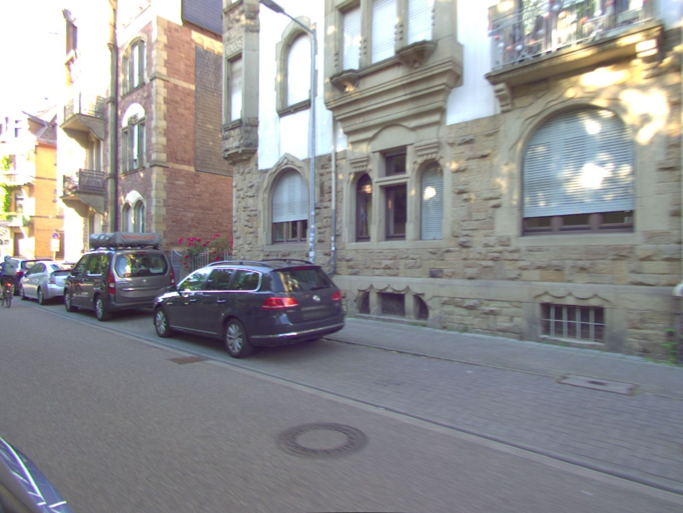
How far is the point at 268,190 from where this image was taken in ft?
41.3

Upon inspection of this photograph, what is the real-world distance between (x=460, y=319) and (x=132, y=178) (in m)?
16.9

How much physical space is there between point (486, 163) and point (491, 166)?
14 centimetres

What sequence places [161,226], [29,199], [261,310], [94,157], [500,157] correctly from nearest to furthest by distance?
[261,310]
[500,157]
[161,226]
[94,157]
[29,199]

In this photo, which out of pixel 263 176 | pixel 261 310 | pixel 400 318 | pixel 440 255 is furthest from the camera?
pixel 263 176

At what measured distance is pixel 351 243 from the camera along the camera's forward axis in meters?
10.4

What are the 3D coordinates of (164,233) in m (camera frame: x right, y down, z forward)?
(-7.32, -0.94, 18.09)

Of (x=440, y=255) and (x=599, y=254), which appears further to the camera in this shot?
(x=440, y=255)

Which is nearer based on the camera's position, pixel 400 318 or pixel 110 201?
pixel 400 318

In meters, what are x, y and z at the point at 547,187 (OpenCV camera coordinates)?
(3.62, -1.17, 7.32)

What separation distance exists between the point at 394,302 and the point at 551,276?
11.8ft

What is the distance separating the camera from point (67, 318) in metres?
12.1

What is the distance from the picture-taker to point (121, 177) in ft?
66.2

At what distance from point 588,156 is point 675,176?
51.3 inches

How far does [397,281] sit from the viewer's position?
9.26 m

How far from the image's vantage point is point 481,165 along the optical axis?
7938mm

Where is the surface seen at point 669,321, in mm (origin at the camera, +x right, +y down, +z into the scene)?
(4658, 895, 5832)

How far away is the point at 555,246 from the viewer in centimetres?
700

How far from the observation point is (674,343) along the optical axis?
19.0 ft

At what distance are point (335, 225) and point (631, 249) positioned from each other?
6.30 m

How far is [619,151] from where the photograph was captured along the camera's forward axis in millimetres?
6530

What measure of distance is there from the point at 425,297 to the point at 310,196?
14.3 ft

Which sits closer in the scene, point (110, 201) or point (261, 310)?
point (261, 310)
